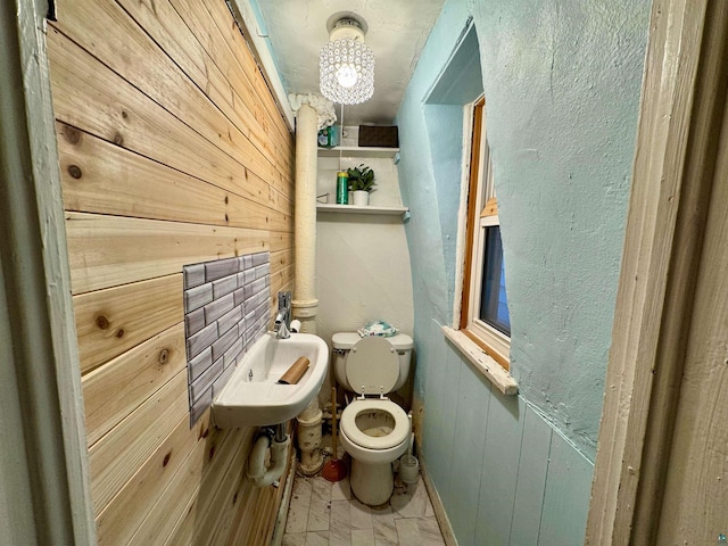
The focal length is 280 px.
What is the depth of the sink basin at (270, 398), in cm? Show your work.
Edge pixels: (308, 333), (246, 427)
Actual size: about 31.6 cm
Size in pixels = sqrt((308 - 246)^2 + (427 - 333)^2) = 113 px
Depth = focal length * actual size / size in pixels = 280 * 31.6 / 113 = 78.3 cm
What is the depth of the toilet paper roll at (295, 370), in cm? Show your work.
Edge pixels: (307, 357), (282, 384)
Actual size: about 13.3 cm
Size in pixels = sqrt((307 - 282)^2 + (384 - 357)^2) = 37 px
Depth = focal length * actual size / size in pixels = 280 * 13.3 / 37 = 100.6 cm
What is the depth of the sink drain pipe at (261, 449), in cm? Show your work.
Edge pixels: (276, 425), (265, 486)
Actual size: about 23.2 cm
Size in pixels = sqrt((276 - 265)^2 + (486 - 425)^2) = 62 px
Depth = focal length * actual size / size in pixels = 280 * 23.2 / 62 = 104.8 cm
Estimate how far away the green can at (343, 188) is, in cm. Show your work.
Edge pixels: (342, 171), (342, 204)
Actual size: about 22.9 cm
Size in pixels = 204 - 171 = 33 px
Depth = focal length * actual size / size in pixels = 280 * 22.9 / 33 = 194.3 cm
